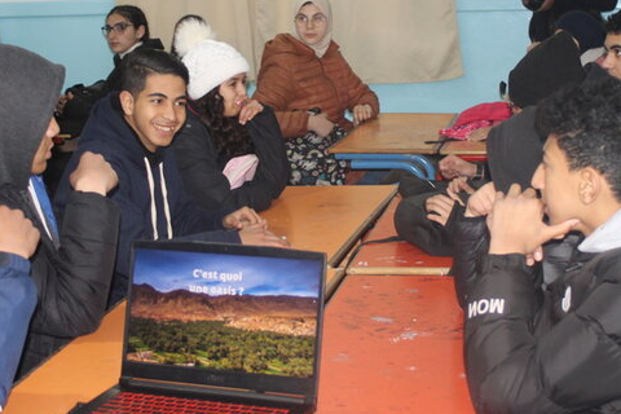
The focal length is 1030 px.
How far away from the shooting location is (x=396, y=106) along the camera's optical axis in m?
6.38

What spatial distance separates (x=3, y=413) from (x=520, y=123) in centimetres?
129

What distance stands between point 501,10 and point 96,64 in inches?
105

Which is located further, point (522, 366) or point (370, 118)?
point (370, 118)

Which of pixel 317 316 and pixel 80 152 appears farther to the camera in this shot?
pixel 80 152

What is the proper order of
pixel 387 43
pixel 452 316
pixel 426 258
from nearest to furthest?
1. pixel 452 316
2. pixel 426 258
3. pixel 387 43

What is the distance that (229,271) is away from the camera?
1714 mm

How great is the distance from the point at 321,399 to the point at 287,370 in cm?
8

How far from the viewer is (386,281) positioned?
2367mm

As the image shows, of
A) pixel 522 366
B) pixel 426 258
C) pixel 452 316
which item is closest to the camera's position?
pixel 522 366

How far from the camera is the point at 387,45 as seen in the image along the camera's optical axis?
624 cm

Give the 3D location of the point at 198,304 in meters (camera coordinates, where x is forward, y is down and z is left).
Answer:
(1.73, 0.16, 0.19)

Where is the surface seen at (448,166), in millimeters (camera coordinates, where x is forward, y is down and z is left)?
(4101, -163, -551)

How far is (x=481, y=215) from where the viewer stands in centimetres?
222

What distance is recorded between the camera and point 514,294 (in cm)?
171

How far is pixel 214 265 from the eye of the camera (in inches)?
67.8

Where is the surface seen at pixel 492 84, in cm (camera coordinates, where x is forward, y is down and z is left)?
(623, -75, -111)

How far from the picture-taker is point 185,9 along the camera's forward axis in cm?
650

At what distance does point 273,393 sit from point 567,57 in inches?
84.2

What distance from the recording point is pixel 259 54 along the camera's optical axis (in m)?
6.43

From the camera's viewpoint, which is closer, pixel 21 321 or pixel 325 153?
pixel 21 321

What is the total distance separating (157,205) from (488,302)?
49.8 inches

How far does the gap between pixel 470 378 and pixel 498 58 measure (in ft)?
15.7
